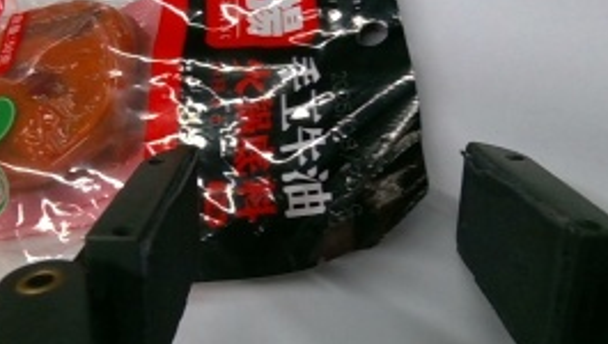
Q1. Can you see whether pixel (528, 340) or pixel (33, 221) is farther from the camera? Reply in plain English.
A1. That would be pixel (33, 221).

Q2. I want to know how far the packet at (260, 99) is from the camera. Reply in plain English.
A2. Close to 12.7 centimeters.

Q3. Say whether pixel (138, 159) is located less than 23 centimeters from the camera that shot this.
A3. Yes

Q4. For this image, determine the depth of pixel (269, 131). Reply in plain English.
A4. I'd estimate 12.3 centimeters.

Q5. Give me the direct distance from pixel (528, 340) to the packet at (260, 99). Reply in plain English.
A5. roughly 8.1 centimeters

